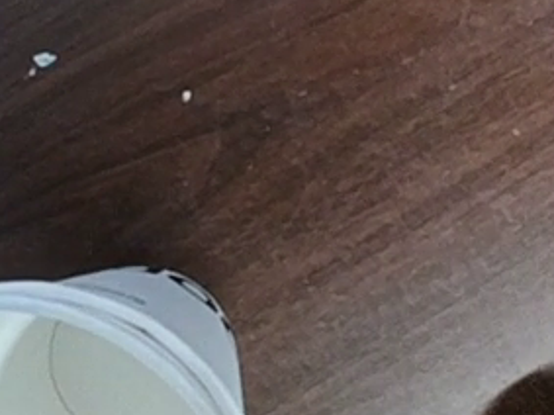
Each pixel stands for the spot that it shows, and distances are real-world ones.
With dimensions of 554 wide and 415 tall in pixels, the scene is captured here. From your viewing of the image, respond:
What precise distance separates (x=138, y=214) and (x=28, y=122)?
2.09 inches

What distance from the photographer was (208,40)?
225mm

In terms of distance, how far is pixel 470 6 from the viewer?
0.224 metres

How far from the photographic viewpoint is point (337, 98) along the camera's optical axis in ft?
0.742

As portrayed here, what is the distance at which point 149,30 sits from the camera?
225 mm

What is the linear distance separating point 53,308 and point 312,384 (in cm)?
14.0

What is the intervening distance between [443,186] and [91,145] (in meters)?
0.126

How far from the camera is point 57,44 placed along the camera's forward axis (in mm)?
225

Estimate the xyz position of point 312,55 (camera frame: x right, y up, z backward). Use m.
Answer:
(0.012, 0.053, -0.225)

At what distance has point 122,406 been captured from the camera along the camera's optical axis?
0.714 ft

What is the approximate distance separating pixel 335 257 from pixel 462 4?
3.99 inches

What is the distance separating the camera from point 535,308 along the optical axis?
231mm

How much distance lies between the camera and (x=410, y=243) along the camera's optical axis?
0.229 meters

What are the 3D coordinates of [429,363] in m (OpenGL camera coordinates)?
(0.056, -0.057, -0.232)

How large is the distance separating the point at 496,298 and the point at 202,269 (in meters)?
0.107

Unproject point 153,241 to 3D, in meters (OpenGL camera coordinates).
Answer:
(-0.043, -0.012, -0.230)

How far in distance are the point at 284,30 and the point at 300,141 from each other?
0.040 metres

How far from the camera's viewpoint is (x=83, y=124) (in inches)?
8.94
